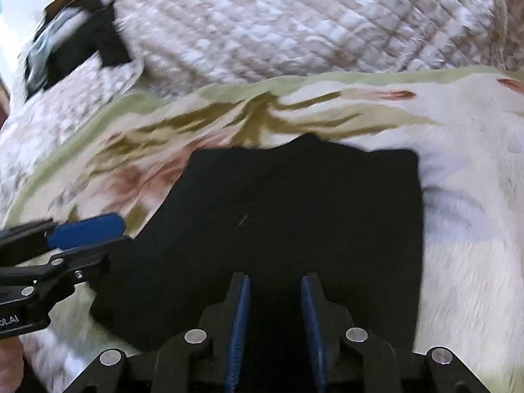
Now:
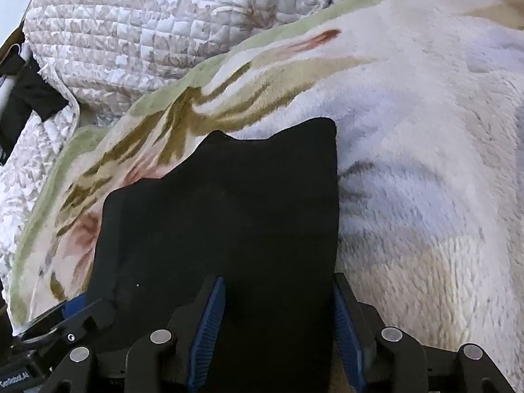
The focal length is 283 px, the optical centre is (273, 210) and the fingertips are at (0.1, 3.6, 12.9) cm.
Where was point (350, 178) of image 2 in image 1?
[426, 194]
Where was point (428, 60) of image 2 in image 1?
[481, 137]
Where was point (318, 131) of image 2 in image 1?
[409, 158]
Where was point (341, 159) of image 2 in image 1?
[421, 180]
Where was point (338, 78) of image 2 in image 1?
[418, 129]
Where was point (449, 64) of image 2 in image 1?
[495, 143]
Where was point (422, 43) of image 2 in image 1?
[478, 124]
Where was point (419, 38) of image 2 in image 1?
[477, 120]
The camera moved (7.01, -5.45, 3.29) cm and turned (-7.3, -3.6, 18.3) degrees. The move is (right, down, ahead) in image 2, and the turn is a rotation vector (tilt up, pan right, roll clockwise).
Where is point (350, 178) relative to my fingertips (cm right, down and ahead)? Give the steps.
Same point in image 1: (426, 194)
Lens distortion: too large to triangulate
Depth by eye: about 14.4 cm
Right of the camera = (x - centre x) * depth / focal length = (350 - 273) * 14.4 / 283 = 3.9 cm
Down from the camera = (y - centre y) * depth / focal length = (178 - 210) * 14.4 / 283 = -1.6 cm
Offset = (right, down, depth) - fingertips = (3.9, -1.6, 14.4) - (0.1, 3.6, 12.9) = (3.8, -5.2, 1.5) cm
If I closed now, would that point be between the fingertips? no
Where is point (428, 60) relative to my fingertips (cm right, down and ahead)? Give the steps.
Same point in image 1: (481, 137)
Lens distortion: too large to triangulate
Depth by eye: about 15.1 cm
Right of the camera: about 10.5 cm
Down from the camera: about -10.2 cm
Offset = (right, down, depth) - fingertips = (10.5, -10.2, 15.1) - (0.1, 3.6, 12.9) = (10.4, -13.8, 2.2) cm
If I closed now, would that point be between the fingertips? no
